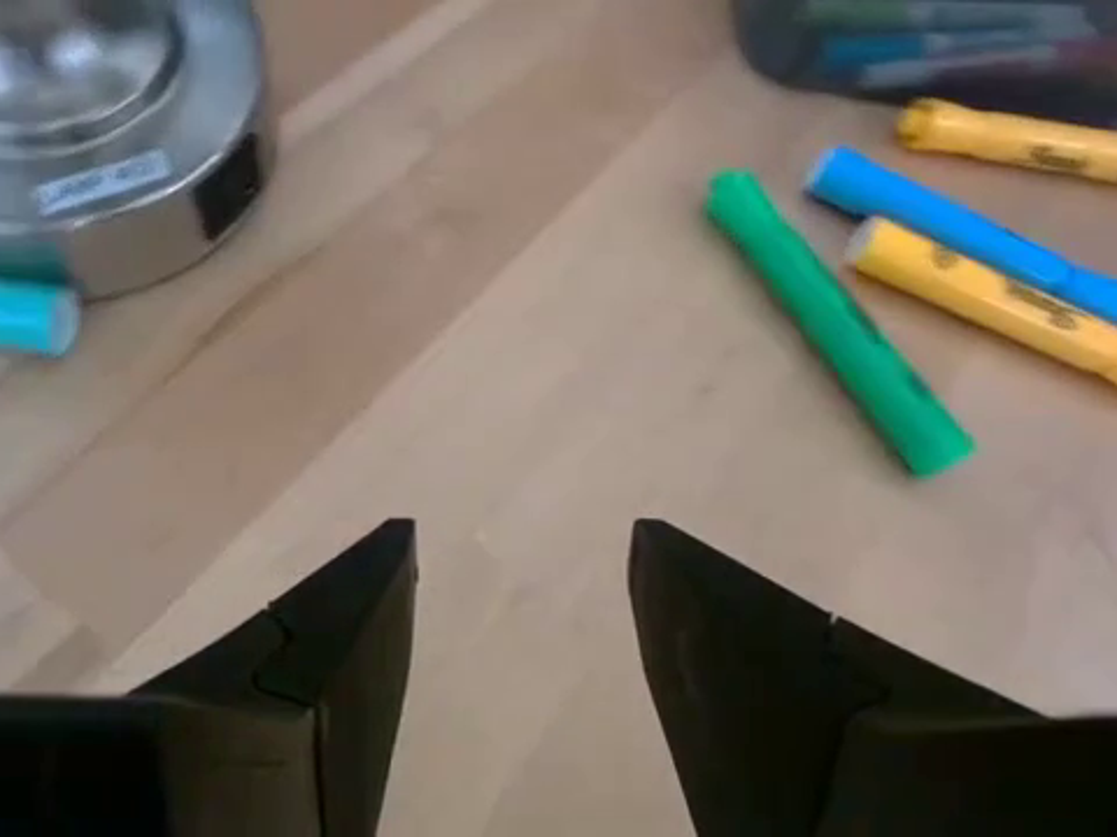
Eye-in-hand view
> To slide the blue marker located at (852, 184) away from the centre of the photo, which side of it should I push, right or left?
Left
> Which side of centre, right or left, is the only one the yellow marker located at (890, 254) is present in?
Right
